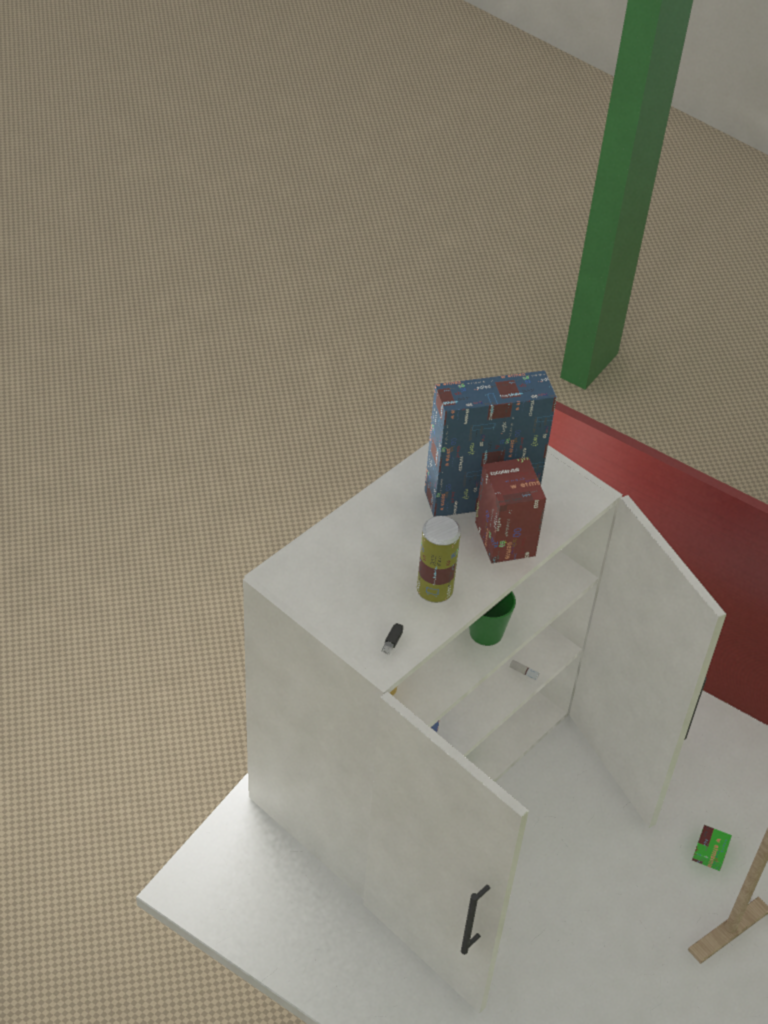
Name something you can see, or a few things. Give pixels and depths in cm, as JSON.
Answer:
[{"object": "can", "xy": [438, 559], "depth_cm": 218.6}]

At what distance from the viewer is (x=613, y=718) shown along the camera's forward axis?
2.683 metres

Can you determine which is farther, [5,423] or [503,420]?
[5,423]

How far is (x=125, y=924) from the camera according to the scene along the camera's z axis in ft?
10.605

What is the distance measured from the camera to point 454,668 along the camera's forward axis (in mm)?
2419

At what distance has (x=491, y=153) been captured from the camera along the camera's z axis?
16.790ft

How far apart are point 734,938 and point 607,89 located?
11.682ft

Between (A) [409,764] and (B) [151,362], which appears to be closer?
(A) [409,764]

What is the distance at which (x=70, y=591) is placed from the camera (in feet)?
12.503

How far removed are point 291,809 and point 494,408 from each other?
79.4 cm

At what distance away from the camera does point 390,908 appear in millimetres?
2496

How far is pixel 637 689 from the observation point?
101.15 inches

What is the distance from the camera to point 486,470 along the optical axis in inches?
89.23

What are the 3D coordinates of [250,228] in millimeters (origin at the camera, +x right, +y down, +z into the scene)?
(-404, -859, 4792)

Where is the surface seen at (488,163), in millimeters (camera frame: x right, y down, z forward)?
(335, -1119, 5080)

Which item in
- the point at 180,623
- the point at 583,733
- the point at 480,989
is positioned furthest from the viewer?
the point at 180,623

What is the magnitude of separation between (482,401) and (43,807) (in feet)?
5.475

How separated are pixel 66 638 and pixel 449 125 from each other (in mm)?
2373
